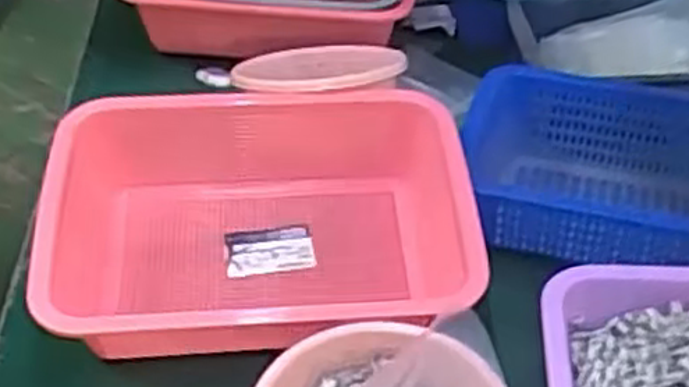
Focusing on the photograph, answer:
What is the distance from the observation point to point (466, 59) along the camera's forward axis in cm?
101.2

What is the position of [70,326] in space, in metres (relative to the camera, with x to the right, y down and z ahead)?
(-0.172, 0.084, 0.616)

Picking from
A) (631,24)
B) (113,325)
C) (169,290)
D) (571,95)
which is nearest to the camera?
(113,325)

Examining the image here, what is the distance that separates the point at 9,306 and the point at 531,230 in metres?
0.390

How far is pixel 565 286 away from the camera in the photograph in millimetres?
637

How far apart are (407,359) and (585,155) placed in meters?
0.341

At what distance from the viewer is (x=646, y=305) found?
0.643 meters

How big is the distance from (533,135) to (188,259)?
0.324 m

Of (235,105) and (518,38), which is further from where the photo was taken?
(518,38)

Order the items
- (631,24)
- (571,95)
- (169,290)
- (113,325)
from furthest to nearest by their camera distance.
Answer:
(631,24) → (571,95) → (169,290) → (113,325)

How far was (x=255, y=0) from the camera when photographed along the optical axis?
91.6cm

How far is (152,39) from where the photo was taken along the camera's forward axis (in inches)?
39.39

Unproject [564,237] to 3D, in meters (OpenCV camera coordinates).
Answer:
(0.170, 0.034, 0.737)

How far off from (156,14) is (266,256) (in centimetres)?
34.0

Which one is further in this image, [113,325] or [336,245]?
[336,245]

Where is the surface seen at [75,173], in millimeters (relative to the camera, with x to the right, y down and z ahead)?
(-200, -15, 728)

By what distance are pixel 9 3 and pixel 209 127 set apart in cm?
195.3

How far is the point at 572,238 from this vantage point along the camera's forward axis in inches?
28.88

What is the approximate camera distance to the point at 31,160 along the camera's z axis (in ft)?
6.799

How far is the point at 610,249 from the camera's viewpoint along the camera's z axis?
0.724 m

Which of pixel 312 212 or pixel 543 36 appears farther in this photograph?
pixel 543 36

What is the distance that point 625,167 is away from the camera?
844 millimetres
